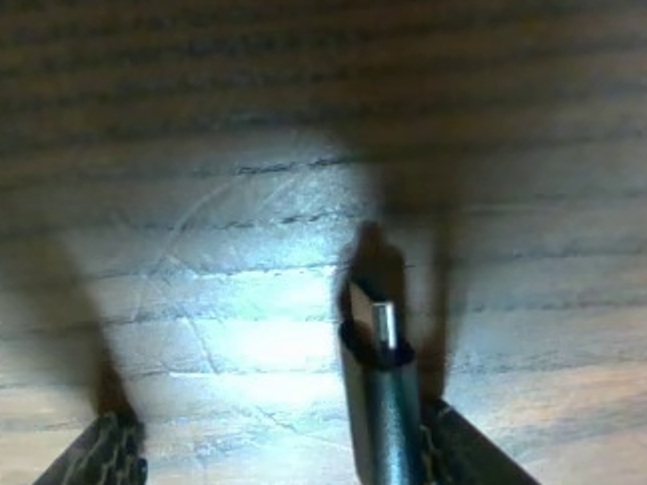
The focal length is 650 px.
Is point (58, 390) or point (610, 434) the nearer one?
point (58, 390)

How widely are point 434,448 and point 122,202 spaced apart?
5.0 centimetres

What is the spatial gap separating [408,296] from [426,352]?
0.038ft

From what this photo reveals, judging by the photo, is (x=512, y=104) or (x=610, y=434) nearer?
(x=512, y=104)

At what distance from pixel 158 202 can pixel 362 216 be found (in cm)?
2.2

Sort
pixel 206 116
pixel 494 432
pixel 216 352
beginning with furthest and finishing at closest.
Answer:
pixel 494 432
pixel 216 352
pixel 206 116

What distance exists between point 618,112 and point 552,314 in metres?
0.029

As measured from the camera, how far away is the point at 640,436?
107mm

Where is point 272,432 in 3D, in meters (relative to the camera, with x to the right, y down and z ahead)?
(-0.008, 0.028, 0.095)

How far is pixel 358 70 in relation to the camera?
0.059 meters

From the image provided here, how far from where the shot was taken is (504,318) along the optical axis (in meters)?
0.084

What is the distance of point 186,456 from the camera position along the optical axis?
0.097 m

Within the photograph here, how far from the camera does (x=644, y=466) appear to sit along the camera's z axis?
11.4cm

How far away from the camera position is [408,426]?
82 millimetres

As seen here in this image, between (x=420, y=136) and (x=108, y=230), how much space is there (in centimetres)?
3.4

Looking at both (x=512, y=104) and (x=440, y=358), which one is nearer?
(x=512, y=104)

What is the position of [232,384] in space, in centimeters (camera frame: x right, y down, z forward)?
(-1.2, 1.9, 8.7)

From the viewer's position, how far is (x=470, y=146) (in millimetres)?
66

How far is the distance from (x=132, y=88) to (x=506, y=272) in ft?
0.156

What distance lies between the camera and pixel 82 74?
56 millimetres

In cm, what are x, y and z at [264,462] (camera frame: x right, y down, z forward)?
(-0.9, 3.4, 10.1)

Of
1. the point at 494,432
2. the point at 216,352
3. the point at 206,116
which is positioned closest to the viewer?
the point at 206,116

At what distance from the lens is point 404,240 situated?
0.241 ft
